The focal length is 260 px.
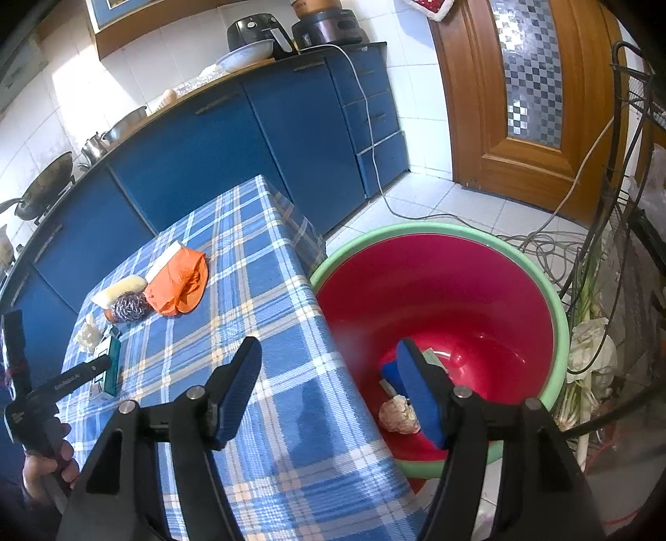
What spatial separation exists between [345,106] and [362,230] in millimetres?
563

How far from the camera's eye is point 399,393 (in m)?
0.349

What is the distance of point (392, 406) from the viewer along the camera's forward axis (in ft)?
1.065

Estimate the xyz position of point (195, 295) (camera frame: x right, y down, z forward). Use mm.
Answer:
(-151, 22, 259)

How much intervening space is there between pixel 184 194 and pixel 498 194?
1343 millimetres

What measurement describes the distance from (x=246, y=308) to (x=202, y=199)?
62.6cm

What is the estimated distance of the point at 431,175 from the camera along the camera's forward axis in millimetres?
1294

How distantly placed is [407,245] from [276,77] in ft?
2.588

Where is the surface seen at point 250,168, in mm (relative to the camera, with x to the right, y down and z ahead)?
(-263, -352, 761)

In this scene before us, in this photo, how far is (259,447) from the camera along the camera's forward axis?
135 mm

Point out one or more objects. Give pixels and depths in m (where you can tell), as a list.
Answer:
- crumpled wad (398, 414): 0.314 m
- red basin (558, 316)

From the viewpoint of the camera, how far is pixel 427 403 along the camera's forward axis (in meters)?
0.075

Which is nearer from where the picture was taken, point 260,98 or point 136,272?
point 136,272

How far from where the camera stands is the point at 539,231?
816 millimetres

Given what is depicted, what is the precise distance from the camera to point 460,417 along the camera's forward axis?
0.062m

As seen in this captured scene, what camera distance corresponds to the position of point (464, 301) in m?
0.299

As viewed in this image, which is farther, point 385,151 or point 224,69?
point 385,151
